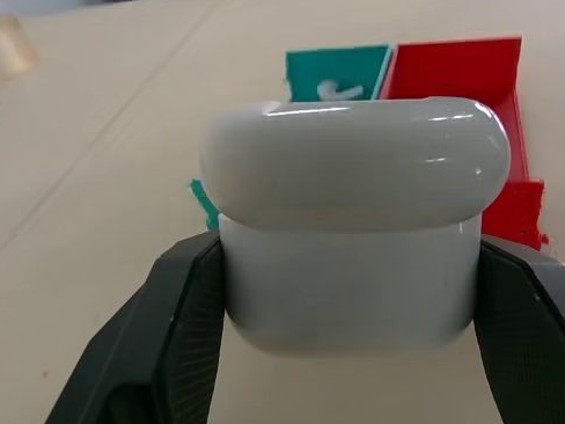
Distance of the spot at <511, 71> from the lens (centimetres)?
That's 26.3 centimetres.

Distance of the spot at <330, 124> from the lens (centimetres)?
That's 7.6 centimetres.

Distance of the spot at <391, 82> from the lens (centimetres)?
That's 27.6 centimetres.

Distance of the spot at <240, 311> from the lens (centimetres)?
That's 9.0 centimetres.

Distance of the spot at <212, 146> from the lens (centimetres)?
That's 8.1 centimetres.

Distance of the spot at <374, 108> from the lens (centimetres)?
That's 7.8 centimetres.

